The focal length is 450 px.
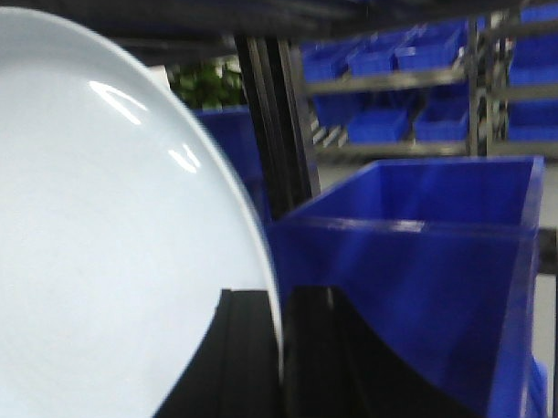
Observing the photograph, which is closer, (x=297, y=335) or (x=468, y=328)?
(x=297, y=335)

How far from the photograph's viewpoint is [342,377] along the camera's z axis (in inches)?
3.44

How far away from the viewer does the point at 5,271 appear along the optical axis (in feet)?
0.560

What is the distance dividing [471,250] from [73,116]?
48.7 cm

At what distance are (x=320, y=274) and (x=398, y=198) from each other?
0.484 metres

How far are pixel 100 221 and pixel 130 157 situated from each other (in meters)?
0.026

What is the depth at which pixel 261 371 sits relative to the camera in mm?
88

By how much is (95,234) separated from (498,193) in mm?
955

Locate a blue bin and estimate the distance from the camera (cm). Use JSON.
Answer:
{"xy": [414, 266], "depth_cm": 57.8}

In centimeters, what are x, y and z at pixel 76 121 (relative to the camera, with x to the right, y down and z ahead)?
(-7.0, -3.0, 15.6)

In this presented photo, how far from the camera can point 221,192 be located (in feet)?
0.474

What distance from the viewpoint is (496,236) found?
51.7cm

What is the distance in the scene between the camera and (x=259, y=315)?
4.21 inches

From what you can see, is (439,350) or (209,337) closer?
(209,337)

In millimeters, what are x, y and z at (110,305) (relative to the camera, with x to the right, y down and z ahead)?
(-61, 35, 164)

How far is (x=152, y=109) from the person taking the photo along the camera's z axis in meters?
0.145

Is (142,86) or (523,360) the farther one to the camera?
(523,360)

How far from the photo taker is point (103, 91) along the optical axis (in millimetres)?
150
